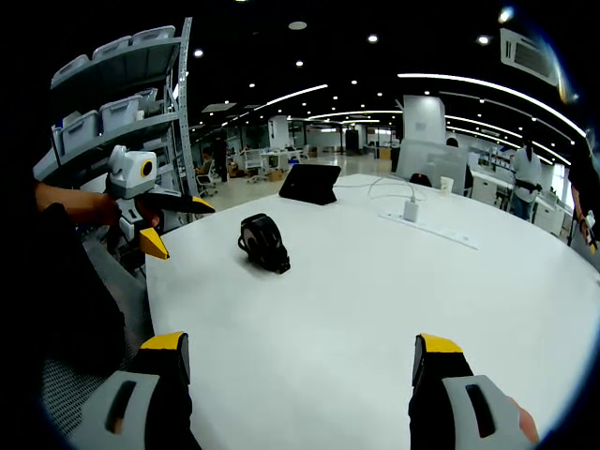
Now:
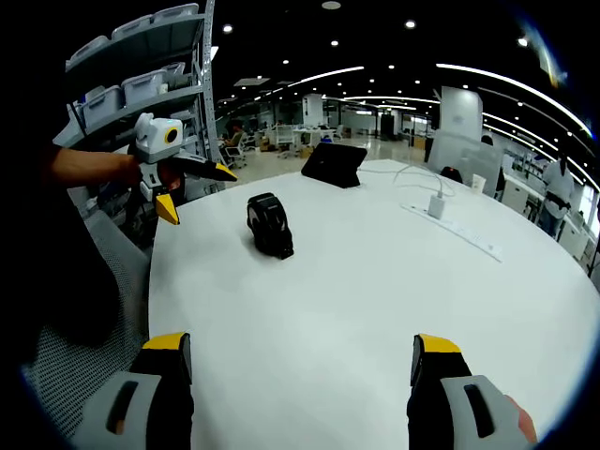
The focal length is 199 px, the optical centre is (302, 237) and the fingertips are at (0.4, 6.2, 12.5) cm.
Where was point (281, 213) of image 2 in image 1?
[276, 230]
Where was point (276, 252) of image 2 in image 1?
[274, 268]
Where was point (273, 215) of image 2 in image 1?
[269, 233]
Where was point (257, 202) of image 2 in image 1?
[252, 223]
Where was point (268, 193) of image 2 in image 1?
[260, 214]
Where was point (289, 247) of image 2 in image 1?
[286, 262]
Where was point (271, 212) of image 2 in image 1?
[267, 230]
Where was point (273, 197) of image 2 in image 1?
[266, 217]
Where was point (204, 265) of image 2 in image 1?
[205, 288]
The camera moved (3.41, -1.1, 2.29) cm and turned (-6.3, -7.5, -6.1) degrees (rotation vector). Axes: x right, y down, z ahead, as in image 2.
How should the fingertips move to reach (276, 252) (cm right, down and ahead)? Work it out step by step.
In image 1: (274, 268)
Lens distortion: small
With the camera's turn undone = (274, 268) rotated by (6.3, 7.5, 6.1) degrees = (298, 244)
Parallax in x = 298 - 276 = 22 px
Pixels from centre = 298 - 302 = -4 px
Depth = (focal length * move right - pixels from centre * move ahead) / parallax = (199 * 3.41 - (-4) * 2.29) / 22 = (678.59 - (-9.16)) / 22 = 687.75 / 22 = 31.3 cm
Right of the camera = (x - centre x) * depth / focal length = (276 - 302) * 31.3 / 199 = -4.1 cm
Down from the camera = (y - centre y) * depth / focal length = (252 - 237) * 31.3 / 199 = 2.4 cm
Offset = (right, down, depth) - fingertips = (-4.1, 2.4, 31.3) - (0.4, 6.2, 12.5) = (-4.5, -3.8, 18.8) cm
Between the fingers? no
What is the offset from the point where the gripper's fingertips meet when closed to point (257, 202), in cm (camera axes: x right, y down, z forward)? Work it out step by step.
In image 1: (252, 223)
Lens distortion: small
With the camera's turn undone = (252, 223) rotated by (6.3, 7.5, 6.1) degrees = (281, 198)
Parallax in x = 281 - 257 = 24 px
Pixels from centre = 281 - 302 = -21 px
Depth = (focal length * move right - pixels from centre * move ahead) / parallax = (199 * 3.41 - (-21) * 2.29) / 24 = (678.59 - (-48.09)) / 24 = 726.68 / 24 = 30.3 cm
Right of the camera ≈ -7.1 cm
Down from the camera ≈ -5.5 cm
Offset = (right, down, depth) - fingertips = (-7.1, -5.5, 30.3) - (0.4, 6.2, 12.5) = (-7.5, -11.7, 17.8) cm
Between the fingers? no
